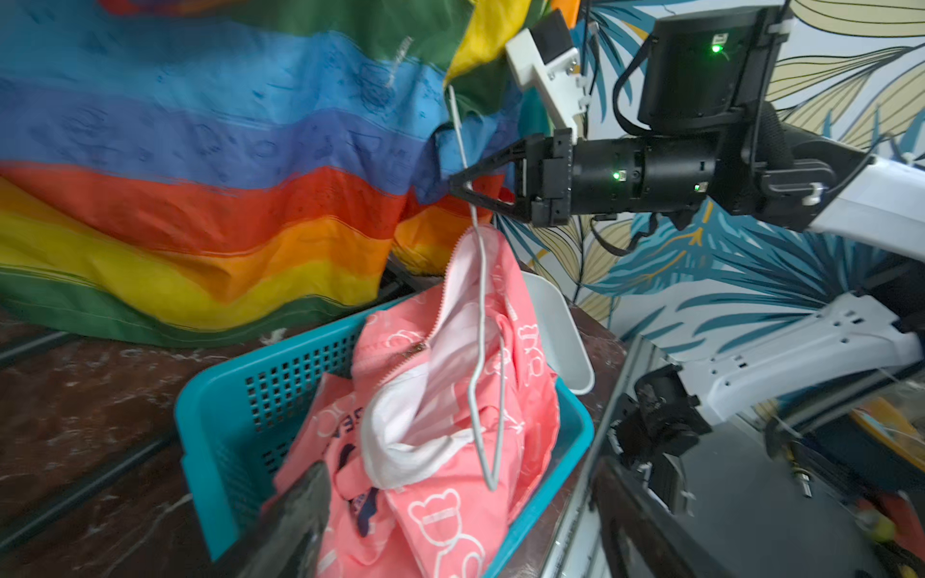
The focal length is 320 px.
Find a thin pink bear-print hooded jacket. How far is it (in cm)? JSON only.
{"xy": [419, 518], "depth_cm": 20.0}
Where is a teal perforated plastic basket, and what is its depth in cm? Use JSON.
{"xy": [242, 404], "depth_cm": 30.5}
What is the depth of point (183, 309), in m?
0.313
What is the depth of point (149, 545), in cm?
27.0
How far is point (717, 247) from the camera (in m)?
0.616
